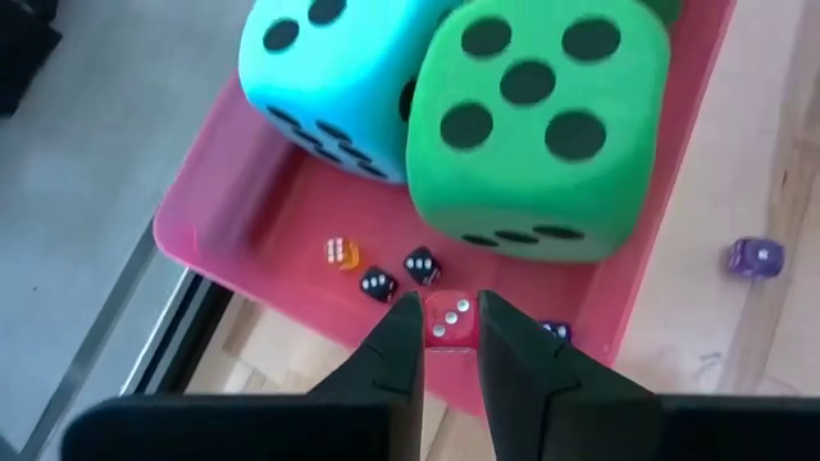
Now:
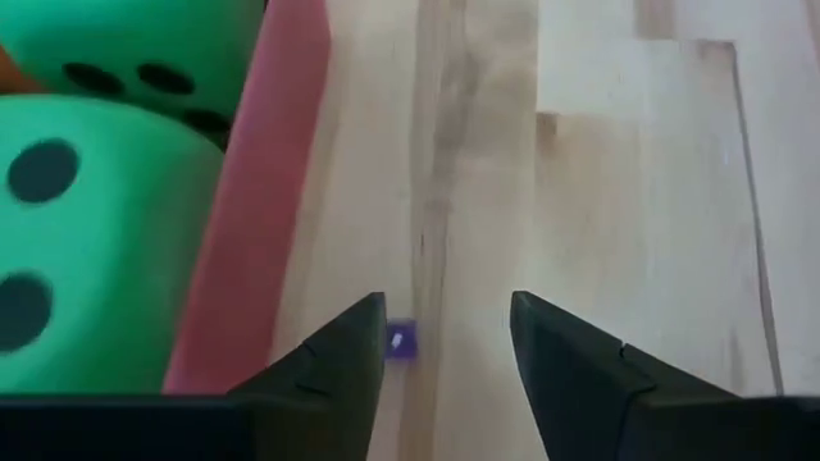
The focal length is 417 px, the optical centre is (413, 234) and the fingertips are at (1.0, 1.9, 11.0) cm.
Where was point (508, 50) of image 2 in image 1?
out of view
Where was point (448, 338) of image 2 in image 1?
[803, 268]
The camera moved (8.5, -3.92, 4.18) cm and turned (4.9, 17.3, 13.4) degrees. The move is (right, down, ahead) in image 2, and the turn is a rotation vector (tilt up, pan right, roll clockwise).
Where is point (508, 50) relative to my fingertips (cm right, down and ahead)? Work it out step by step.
Same point in image 1: out of view, so can't triangulate
Depth by eye ≈ 19.3 cm
Right of the camera = (x - centre x) · depth / focal length = (508 - 413) · 19.3 / 417 = 4.4 cm
Down from the camera = (y - centre y) · depth / focal length = (50 - 234) · 19.3 / 417 = -8.5 cm
From the fingertips = (right, down, depth) - fingertips = (4.4, -8.5, 19.3) - (1.0, 1.9, 11.0) = (3.4, -10.4, 8.3) cm
Between the fingers? no
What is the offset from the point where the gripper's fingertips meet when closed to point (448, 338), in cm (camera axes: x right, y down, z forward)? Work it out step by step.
Same point in image 1: (803, 268)
Lens distortion: small
Corrected for the turn = (803, 268) rotated by (-4.9, -17.3, -13.4) degrees = (617, 233)
Disparity in x = 617 - 448 = 169 px
Pixels from centre = 617 - 413 = 204 px
Depth = (focal length · move right - pixels from centre · move ahead) / disparity = (417 · 8.5 - 204 · 4.18) / 169 = (3544.5 - 852.72) / 169 = 2691.78 / 169 = 15.9 cm
Right of the camera = (x - centre x) · depth / focal length = (448 - 413) · 15.9 / 417 = 1.3 cm
Down from the camera = (y - centre y) · depth / focal length = (338 - 234) · 15.9 / 417 = 4.0 cm
From the fingertips = (right, down, depth) - fingertips = (1.3, 4.0, 15.9) - (1.0, 1.9, 11.0) = (0.3, 2.1, 4.9) cm
Between the fingers? no
